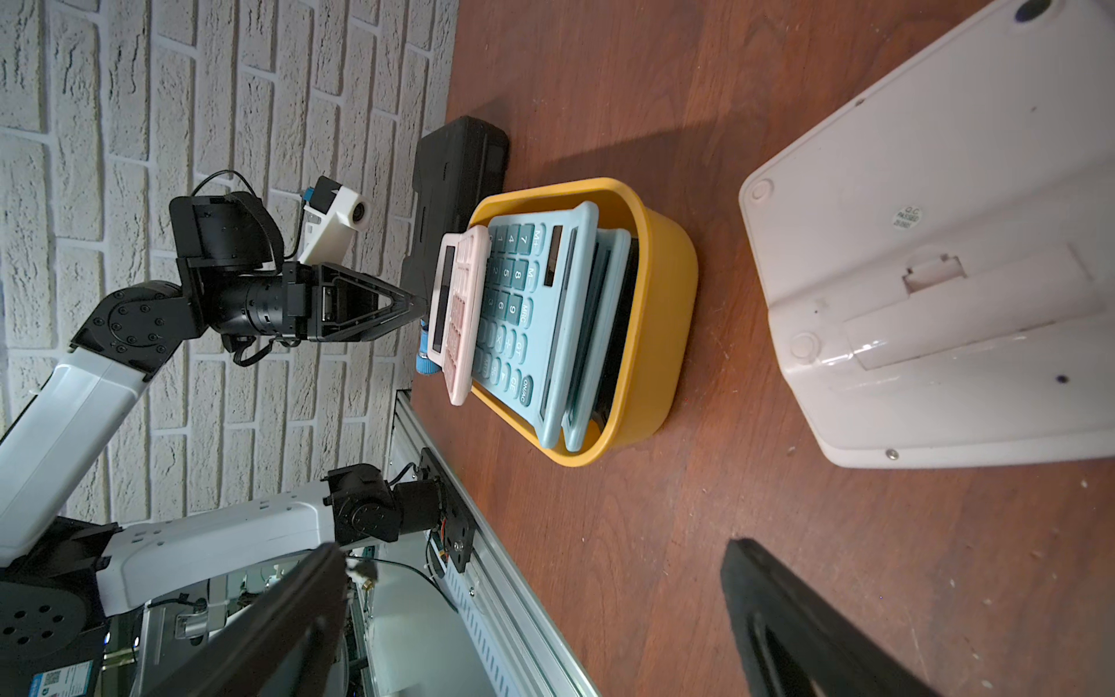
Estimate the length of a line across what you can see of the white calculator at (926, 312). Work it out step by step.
Real span ~ 15.1 cm
Edge pixels: (926, 47), (926, 467)
Span in the image = 467 - 47 = 420 px
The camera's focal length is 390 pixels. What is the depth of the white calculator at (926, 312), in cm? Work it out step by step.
Distance = focal length * real span / span in the image = 390 * 15.1 / 420 = 14.0 cm
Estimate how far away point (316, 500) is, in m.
0.468
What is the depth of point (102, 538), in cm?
38.9
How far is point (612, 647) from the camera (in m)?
0.288
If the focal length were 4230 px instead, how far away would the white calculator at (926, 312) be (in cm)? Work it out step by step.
Distance = focal length * real span / span in the image = 4230 * 15.1 / 420 = 152.1 cm
